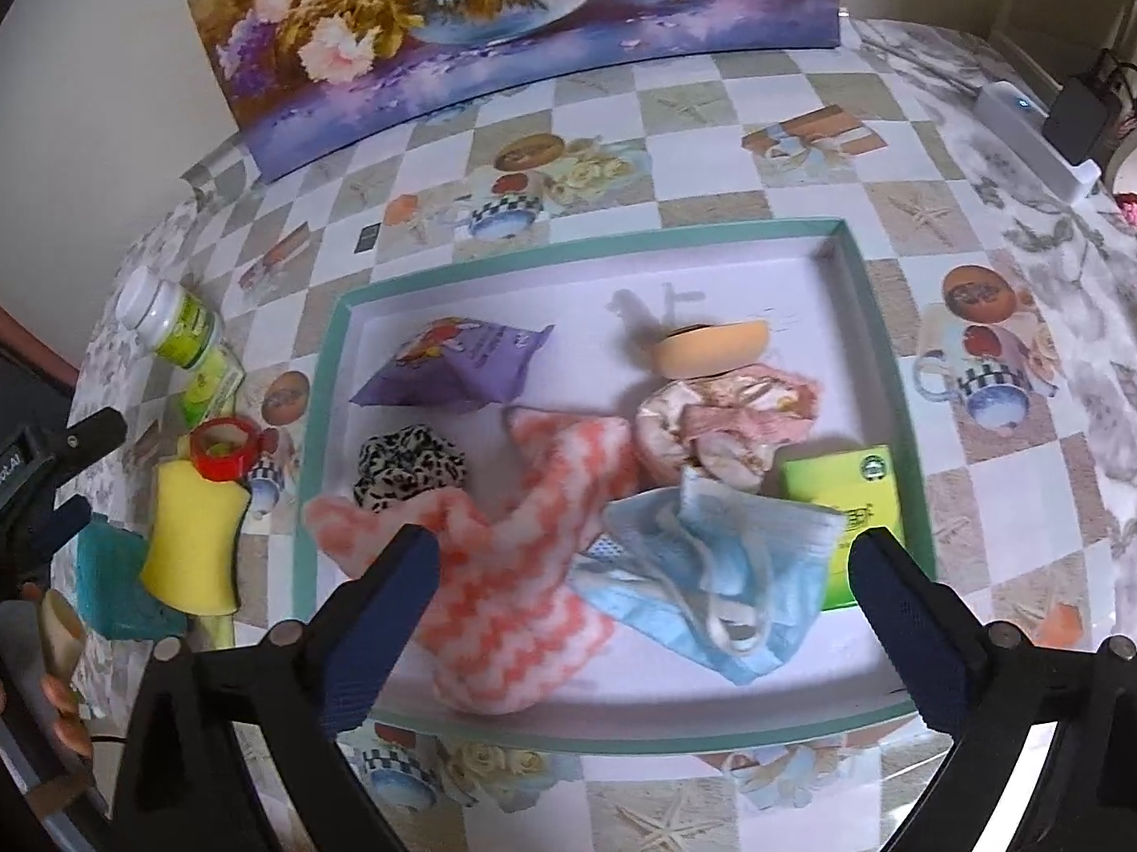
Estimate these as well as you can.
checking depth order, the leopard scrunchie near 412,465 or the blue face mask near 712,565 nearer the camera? the blue face mask
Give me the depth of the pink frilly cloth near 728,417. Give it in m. 0.192 metres
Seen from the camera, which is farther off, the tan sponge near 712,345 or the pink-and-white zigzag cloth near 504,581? the tan sponge
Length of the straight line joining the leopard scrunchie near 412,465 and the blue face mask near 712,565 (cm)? 14.4 centimetres
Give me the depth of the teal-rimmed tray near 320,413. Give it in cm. 23.3 centimetres
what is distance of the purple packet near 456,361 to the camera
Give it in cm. 21.0 centimetres
